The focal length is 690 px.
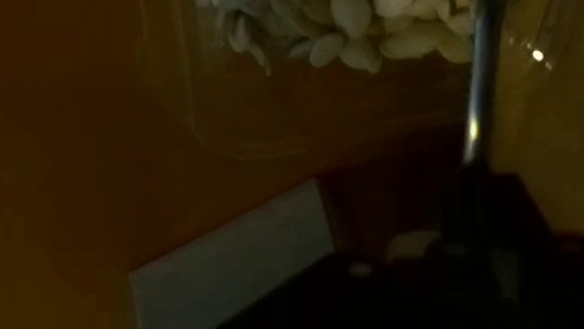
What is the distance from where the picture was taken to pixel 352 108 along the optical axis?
327mm

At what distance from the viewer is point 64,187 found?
312 mm

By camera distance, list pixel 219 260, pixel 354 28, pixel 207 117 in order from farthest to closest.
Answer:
pixel 219 260
pixel 207 117
pixel 354 28

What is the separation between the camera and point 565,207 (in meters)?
0.28

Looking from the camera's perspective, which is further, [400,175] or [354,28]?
[400,175]

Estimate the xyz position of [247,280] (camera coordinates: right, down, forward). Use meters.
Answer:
(-0.020, 0.053, 0.327)

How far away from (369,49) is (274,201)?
0.394 feet

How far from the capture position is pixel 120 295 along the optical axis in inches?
14.83

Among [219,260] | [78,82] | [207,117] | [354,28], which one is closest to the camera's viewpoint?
[354,28]

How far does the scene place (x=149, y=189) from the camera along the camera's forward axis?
1.075 feet

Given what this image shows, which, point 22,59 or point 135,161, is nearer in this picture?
point 22,59

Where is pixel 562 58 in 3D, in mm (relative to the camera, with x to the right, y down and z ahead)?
(103, -40, 253)

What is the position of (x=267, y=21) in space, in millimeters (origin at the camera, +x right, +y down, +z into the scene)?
(-9, -53, 254)

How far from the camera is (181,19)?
0.27m

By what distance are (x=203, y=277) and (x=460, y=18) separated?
0.17 metres

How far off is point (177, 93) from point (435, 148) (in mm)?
145

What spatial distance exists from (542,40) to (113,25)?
6.42 inches

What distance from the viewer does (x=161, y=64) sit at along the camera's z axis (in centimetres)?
28.0

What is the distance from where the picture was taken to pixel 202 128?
1.016ft

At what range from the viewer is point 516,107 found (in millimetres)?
289

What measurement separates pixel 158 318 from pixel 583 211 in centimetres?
19.7

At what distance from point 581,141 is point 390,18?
0.288 feet

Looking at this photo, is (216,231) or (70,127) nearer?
(70,127)
